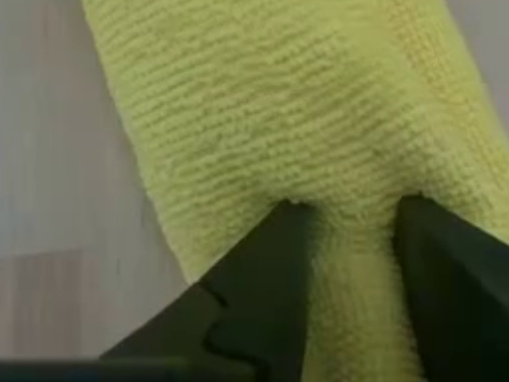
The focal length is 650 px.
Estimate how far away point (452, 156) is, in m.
0.109
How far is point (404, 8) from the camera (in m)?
0.122
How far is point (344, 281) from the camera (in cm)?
10.7
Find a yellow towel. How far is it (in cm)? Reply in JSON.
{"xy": [297, 88], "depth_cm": 11.2}
